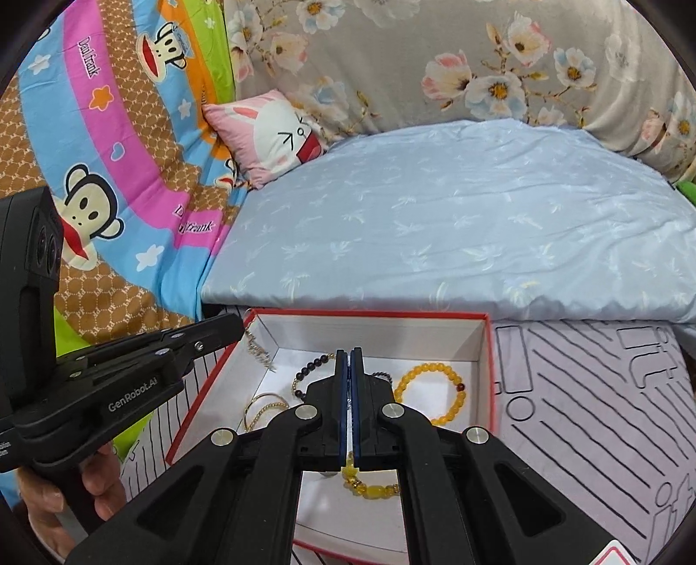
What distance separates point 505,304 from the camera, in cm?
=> Maybe 23.4 cm.
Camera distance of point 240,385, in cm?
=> Its depth is about 25.1 cm.
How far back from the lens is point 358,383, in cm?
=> The camera is 9.6 cm from point 358,383.
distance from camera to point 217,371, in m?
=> Roughly 0.225 m.
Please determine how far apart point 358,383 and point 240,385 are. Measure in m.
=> Roughly 0.203 m in a straight line.
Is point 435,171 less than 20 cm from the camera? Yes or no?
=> no
